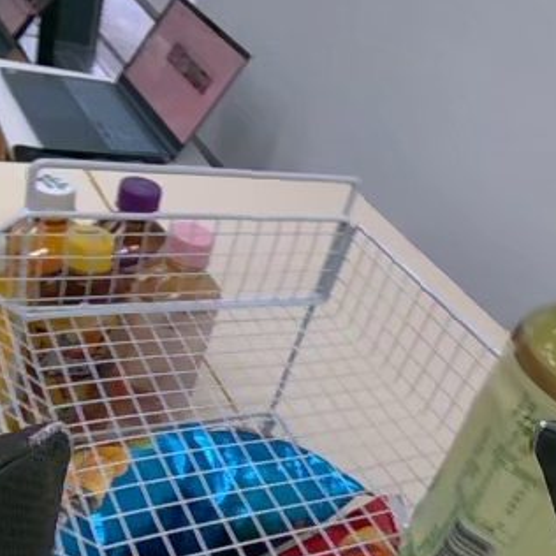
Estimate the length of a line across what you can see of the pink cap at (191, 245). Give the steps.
Real span ≈ 2.7 cm
Endpoints: (167, 237), (209, 251)
Span in pixels = √((209 - 167)² + (251 - 237)²) = 44 px
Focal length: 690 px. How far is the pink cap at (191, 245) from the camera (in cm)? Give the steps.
Distance = focal length · real span / span in pixels = 690 · 2.7 / 44 = 42.3 cm
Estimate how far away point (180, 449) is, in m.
0.348
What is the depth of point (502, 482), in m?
0.197
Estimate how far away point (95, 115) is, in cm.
121.1
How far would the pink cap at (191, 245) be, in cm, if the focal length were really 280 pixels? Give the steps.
Distance = focal length · real span / span in pixels = 280 · 2.7 / 44 = 17.2 cm
